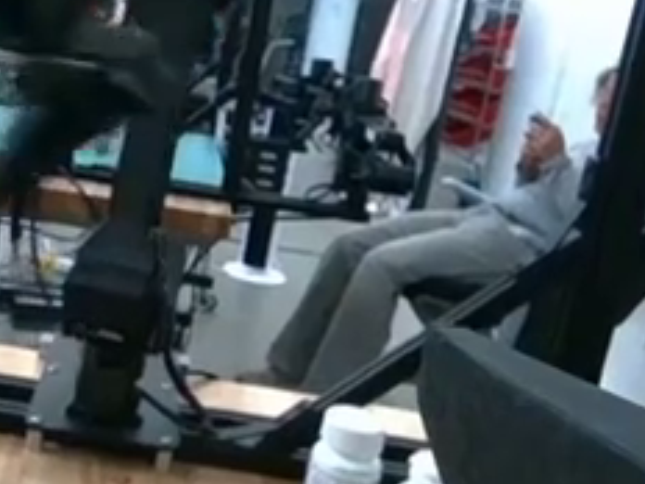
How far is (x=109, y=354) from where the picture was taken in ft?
2.405

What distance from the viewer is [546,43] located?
5.013m

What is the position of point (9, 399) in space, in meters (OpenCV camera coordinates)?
(-0.271, 0.138, 0.753)

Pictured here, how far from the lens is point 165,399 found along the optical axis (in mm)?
779

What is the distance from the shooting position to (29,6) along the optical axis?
389 millimetres

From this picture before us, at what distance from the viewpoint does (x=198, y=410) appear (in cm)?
76.8

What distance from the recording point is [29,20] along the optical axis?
393 mm

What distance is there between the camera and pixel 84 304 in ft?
2.355

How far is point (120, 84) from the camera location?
44.5 cm

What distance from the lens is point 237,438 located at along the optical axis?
2.503 feet
